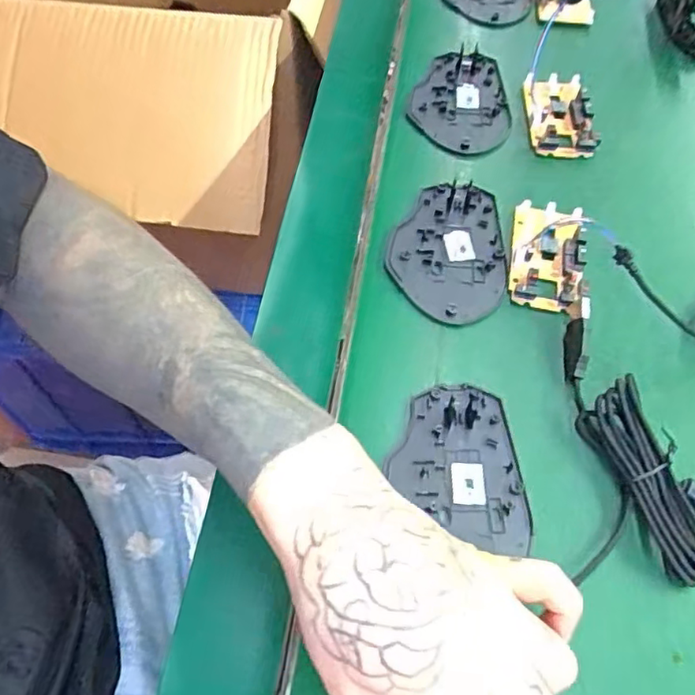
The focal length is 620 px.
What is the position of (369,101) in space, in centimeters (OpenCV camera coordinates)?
(1.7, -19.1, 48.9)

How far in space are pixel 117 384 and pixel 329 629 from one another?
14.5 centimetres

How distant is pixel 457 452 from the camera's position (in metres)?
0.328

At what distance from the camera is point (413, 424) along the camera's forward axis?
0.337m

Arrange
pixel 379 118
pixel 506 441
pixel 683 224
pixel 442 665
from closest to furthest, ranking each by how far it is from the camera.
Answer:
pixel 442 665 → pixel 506 441 → pixel 683 224 → pixel 379 118

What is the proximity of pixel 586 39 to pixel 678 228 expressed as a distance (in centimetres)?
22.6

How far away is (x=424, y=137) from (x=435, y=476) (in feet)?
0.866

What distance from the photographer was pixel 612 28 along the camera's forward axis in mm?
540

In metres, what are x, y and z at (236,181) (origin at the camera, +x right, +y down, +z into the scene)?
(-0.093, -0.138, 0.519)

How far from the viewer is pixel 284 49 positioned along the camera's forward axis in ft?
1.806

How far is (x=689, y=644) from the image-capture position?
0.945 ft

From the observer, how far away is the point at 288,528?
9.00 inches

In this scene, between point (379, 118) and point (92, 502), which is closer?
point (92, 502)

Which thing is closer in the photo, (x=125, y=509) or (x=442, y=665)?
(x=442, y=665)

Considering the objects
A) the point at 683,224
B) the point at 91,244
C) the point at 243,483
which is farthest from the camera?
the point at 683,224

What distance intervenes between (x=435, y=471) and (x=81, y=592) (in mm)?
216

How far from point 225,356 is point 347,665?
0.431 ft

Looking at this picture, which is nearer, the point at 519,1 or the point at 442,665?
the point at 442,665

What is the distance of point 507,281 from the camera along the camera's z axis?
15.21 inches

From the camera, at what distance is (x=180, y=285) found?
285 mm

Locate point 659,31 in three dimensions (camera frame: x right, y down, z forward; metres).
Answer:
(0.263, -0.265, 0.534)

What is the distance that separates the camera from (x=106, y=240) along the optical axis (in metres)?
0.287
